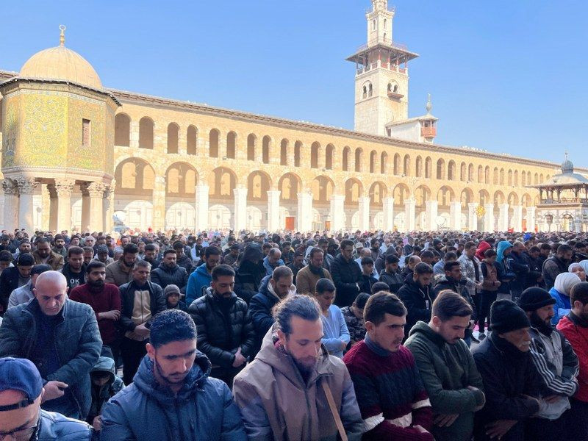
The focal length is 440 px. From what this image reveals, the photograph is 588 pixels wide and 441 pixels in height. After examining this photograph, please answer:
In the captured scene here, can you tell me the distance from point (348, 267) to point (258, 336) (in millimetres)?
2680

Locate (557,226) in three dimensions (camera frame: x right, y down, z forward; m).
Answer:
(19.95, 0.42, 33.28)

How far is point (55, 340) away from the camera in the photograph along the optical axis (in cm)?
284

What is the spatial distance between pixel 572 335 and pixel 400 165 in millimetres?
34442

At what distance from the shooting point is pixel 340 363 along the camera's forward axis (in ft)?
7.50

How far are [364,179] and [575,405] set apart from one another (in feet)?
104

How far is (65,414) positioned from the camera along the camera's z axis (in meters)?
2.76

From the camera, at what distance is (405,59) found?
51844 mm

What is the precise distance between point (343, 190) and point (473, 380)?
3103cm

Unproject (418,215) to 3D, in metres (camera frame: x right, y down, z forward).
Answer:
(11.62, -0.45, 41.00)

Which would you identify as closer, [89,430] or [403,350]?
[89,430]

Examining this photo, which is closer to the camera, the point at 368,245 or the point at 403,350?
the point at 403,350

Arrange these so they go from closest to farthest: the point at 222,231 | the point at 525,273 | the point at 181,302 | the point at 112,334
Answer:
1. the point at 112,334
2. the point at 181,302
3. the point at 525,273
4. the point at 222,231

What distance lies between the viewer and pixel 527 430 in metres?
2.96

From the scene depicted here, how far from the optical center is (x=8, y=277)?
5094 mm

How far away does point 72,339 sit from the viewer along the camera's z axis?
113 inches

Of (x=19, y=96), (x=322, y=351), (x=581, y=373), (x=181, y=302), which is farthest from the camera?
(x=19, y=96)

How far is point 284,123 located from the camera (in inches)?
1203

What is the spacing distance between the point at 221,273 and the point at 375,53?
168 ft

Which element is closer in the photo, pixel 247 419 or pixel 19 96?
pixel 247 419

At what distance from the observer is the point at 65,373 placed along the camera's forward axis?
2.71 meters

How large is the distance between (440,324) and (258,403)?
1.23 metres

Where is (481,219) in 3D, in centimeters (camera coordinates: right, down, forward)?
(1845, -11, 4334)
